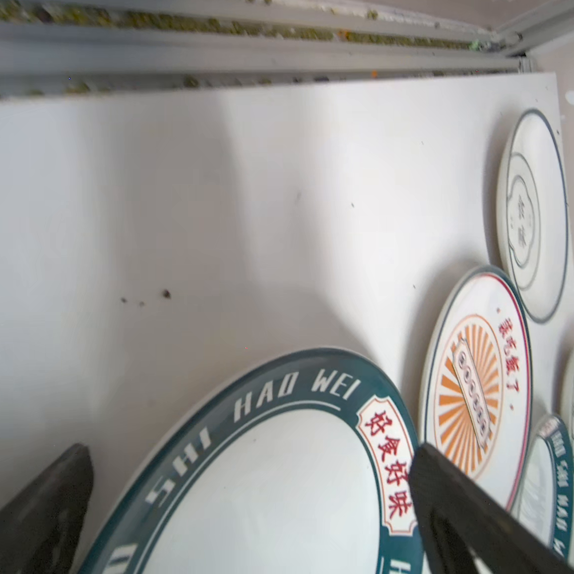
1. fingertips—the lettered plate @ x=273, y=485 distance, in m?
0.048 meters
